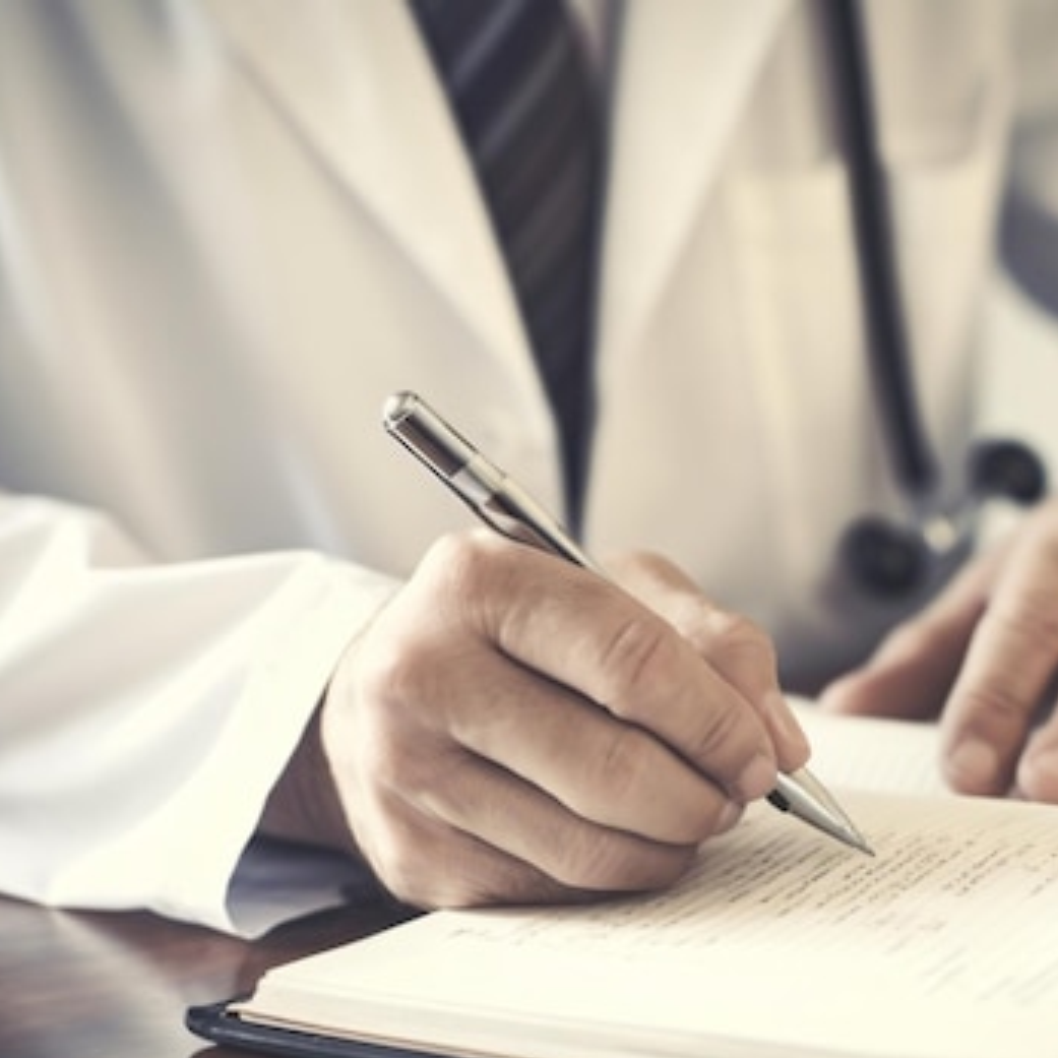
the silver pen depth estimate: 60.8 cm
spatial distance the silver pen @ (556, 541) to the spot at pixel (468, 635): 4.2 cm
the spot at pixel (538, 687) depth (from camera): 57.5 cm
